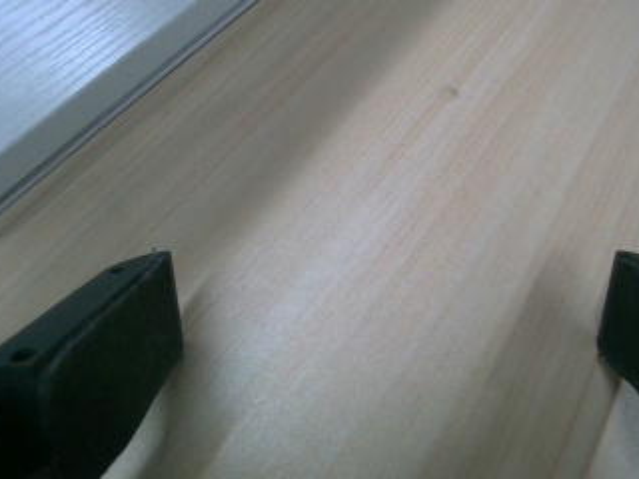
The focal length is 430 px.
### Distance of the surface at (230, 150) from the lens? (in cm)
12.1 centimetres.

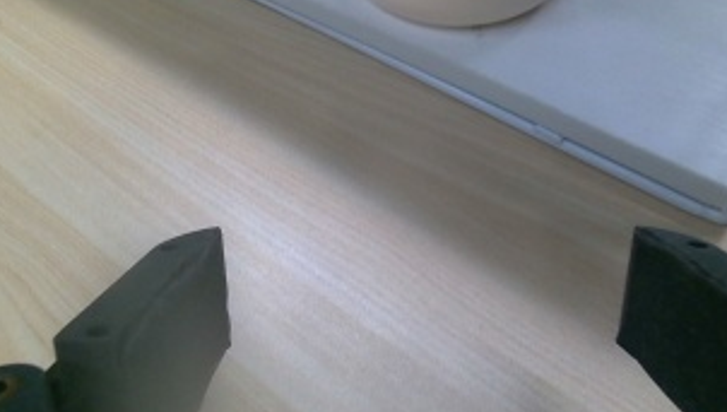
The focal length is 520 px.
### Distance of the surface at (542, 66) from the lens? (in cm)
17.2 centimetres.

